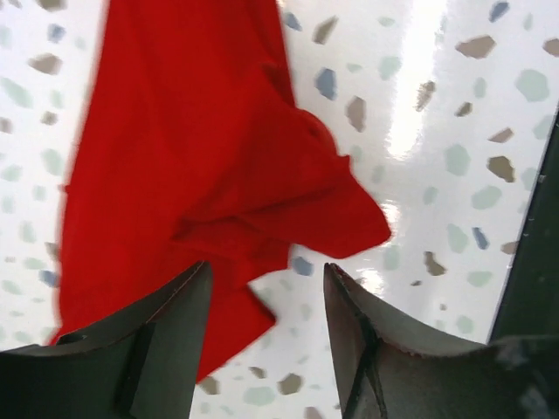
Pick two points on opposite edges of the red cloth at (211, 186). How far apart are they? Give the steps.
Actual size ≈ 19.8 cm
Opposite edges: (72, 176), (372, 199)
Apparent size = sqrt((372 - 72)^2 + (199 - 176)^2) = 301 px
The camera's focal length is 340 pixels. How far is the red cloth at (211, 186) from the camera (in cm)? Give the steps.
Distance from the camera = focal length * actual size / apparent size = 340 * 19.8 / 301 = 22.4 cm
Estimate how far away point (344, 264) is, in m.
0.23
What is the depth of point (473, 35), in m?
0.20
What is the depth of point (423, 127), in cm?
20.9
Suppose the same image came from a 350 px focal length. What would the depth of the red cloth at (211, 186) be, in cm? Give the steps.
Distance from the camera = focal length * actual size / apparent size = 350 * 19.8 / 301 = 23.0 cm
